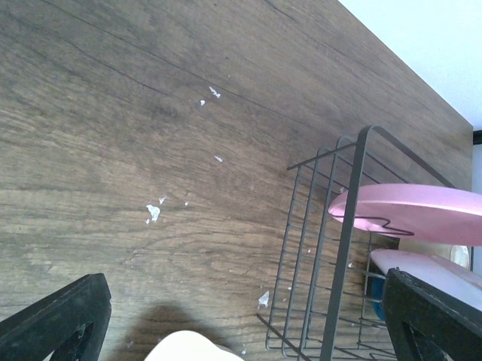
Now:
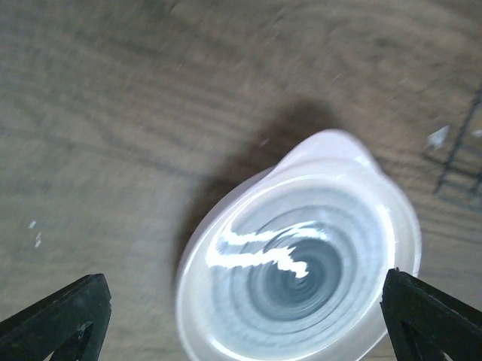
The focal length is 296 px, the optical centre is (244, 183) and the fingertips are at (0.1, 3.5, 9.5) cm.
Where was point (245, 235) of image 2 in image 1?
out of view
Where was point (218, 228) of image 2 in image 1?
out of view
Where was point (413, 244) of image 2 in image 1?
out of view
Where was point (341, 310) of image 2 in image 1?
out of view
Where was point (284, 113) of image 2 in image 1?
[144, 318]
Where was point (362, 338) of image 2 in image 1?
out of view
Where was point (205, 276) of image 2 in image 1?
out of view
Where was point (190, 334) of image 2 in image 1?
out of view
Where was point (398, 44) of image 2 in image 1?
[222, 249]
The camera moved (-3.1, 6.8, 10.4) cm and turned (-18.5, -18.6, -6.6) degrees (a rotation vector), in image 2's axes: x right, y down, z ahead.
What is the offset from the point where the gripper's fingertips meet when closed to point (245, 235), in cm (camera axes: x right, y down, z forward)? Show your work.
Same point in image 1: out of view, so can't triangulate
Depth by eye ≈ 19.8 cm
Right of the camera = (x − centre x) × depth ÷ focal length = (245 − 244) × 19.8 ÷ 296 = 0.1 cm
Down from the camera = (y − centre y) × depth ÷ focal length = (235 − 183) × 19.8 ÷ 296 = 3.5 cm
Offset = (right, down, depth) − fingertips = (0.1, 3.5, 19.8) − (0.1, 3.5, 9.5) = (0.0, 0.0, 10.3) cm
Between the fingers? no
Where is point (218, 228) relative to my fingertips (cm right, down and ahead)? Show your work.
Same point in image 1: out of view, so can't triangulate
Depth by eye ≈ 18.5 cm
Right of the camera = (x − centre x) × depth ÷ focal length = (218 − 244) × 18.5 ÷ 296 = -1.6 cm
Down from the camera = (y − centre y) × depth ÷ focal length = (228 − 183) × 18.5 ÷ 296 = 2.8 cm
Offset = (right, down, depth) − fingertips = (-1.6, 2.8, 18.5) − (0.1, 3.5, 9.5) = (-1.7, -0.7, 9.0) cm
Between the fingers? no
